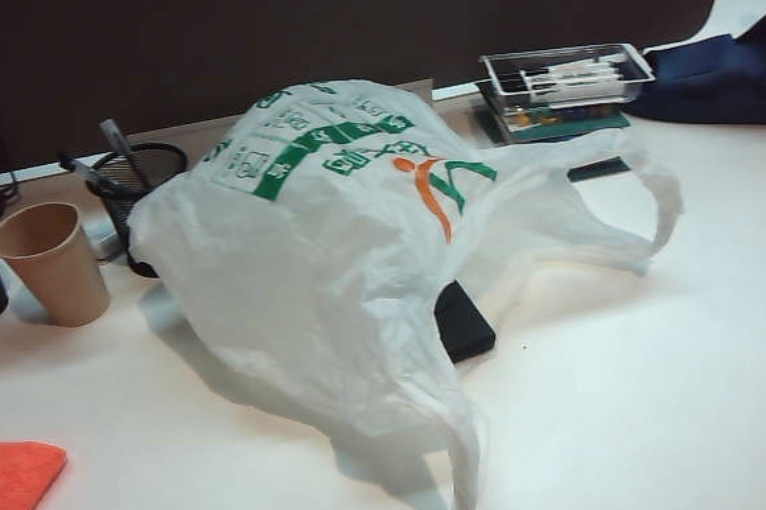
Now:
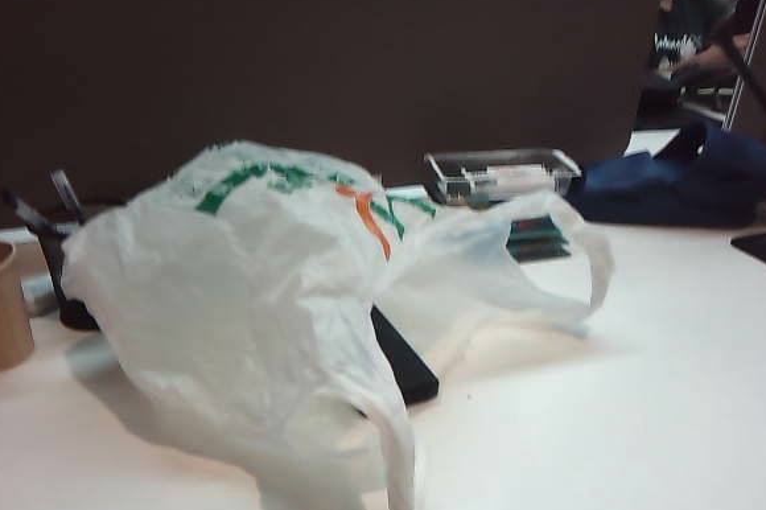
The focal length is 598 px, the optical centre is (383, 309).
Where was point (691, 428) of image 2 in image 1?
[746, 383]
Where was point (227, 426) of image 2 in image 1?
[301, 397]
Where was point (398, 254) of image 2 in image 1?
[459, 233]
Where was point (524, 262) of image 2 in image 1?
[587, 180]
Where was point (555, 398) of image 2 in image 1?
[611, 349]
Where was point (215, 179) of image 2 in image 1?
[271, 155]
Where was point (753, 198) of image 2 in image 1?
out of view
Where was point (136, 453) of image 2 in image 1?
[221, 413]
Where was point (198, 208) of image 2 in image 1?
[258, 191]
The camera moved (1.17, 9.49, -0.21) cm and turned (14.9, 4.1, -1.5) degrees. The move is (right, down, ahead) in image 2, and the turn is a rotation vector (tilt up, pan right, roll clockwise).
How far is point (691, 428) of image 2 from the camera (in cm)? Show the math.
Same point in image 1: (746, 383)
Lens distortion: small
Corrected for the turn = (746, 383) rotated by (-14.9, -4.1, 1.5) degrees = (708, 553)
Disparity in y = 553 − 428 = 125 px
Pixels from centre = 553 − 309 = 244 px
Depth = (focal length × move down − pixels from centre × move ahead) ÷ disparity = (598 × 9.49 − 244 × (-0.21)) ÷ 125 = (5675.02 − (-51.24)) ÷ 125 = 5726.26 ÷ 125 = 45.8 cm
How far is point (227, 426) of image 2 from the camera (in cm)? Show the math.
Same point in image 1: (301, 397)
Lens distortion: small
Corrected for the turn = (301, 397) rotated by (-14.9, -4.1, 1.5) degrees = (244, 566)
Disparity in y = 566 − 426 = 140 px
Pixels from centre = 566 − 309 = 257 px
Depth = (focal length × move down − pixels from centre × move ahead) ÷ disparity = (598 × 9.49 − 257 × (-0.21)) ÷ 140 = (5675.02 − (-53.97)) ÷ 140 = 5728.99 ÷ 140 = 40.9 cm
